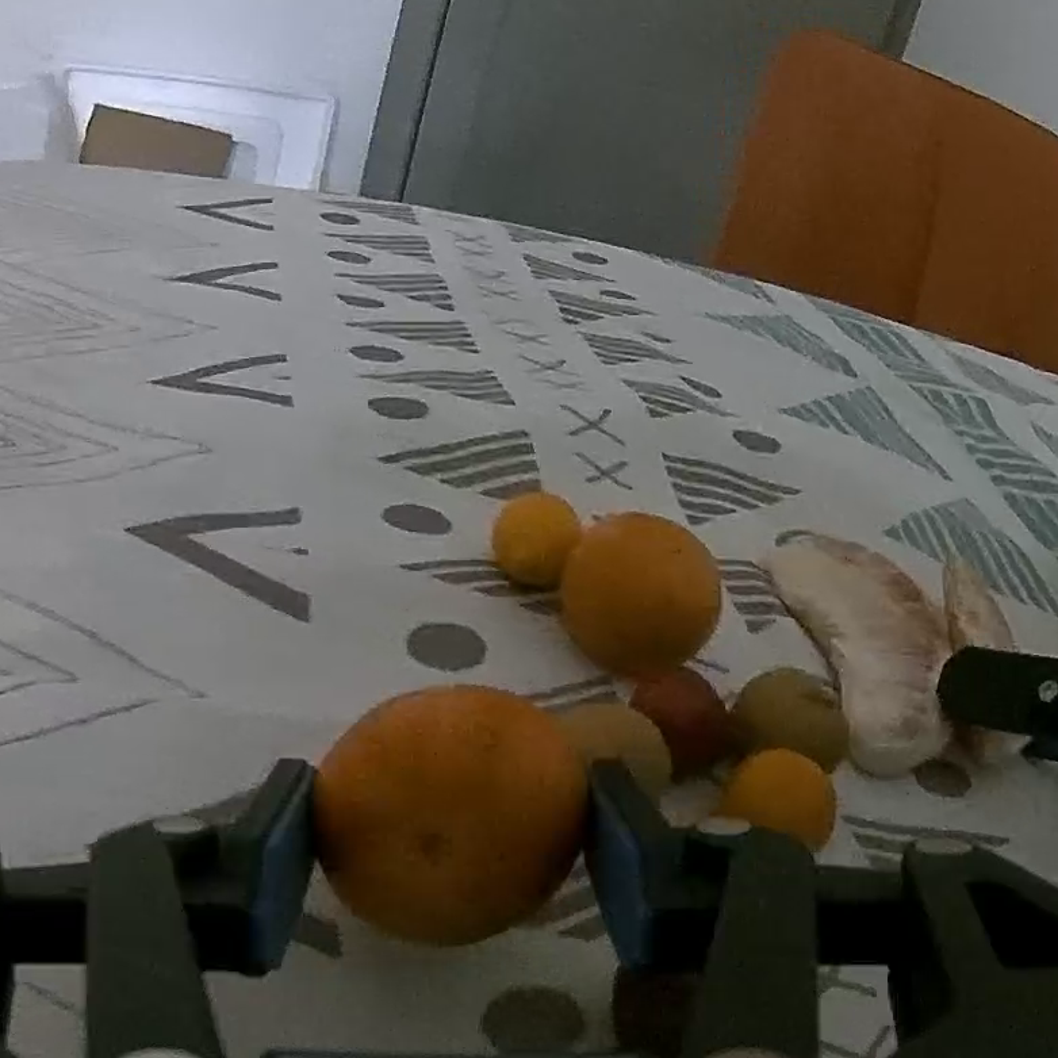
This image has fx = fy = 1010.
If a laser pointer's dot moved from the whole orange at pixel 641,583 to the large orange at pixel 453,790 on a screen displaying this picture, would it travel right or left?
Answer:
Left
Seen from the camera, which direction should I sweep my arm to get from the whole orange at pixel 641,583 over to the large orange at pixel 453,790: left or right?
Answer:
Left
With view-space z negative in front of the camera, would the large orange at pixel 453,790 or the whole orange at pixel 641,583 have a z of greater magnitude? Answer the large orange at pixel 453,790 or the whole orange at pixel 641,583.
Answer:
The whole orange
